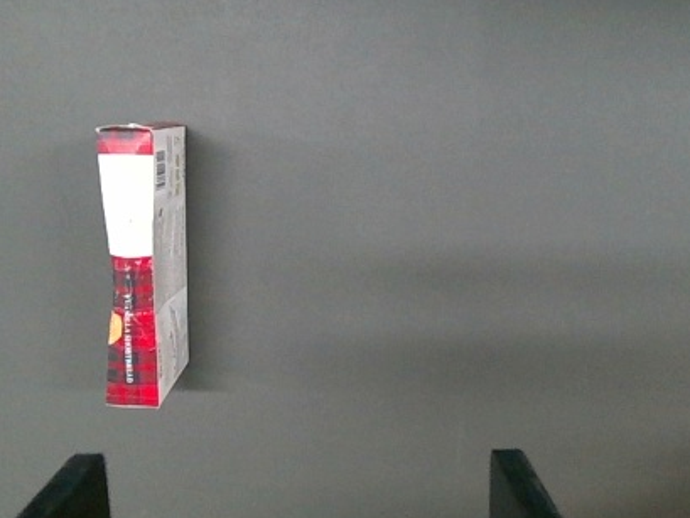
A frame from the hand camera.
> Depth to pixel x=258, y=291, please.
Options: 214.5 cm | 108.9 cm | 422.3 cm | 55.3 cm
55.3 cm
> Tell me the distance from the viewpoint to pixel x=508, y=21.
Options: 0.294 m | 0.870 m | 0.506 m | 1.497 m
0.506 m
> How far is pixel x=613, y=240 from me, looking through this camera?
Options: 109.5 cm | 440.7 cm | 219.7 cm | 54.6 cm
54.6 cm
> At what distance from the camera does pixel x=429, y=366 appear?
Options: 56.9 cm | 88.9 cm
56.9 cm
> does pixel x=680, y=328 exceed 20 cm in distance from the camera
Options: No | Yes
Yes
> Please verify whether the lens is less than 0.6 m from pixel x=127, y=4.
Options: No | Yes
Yes
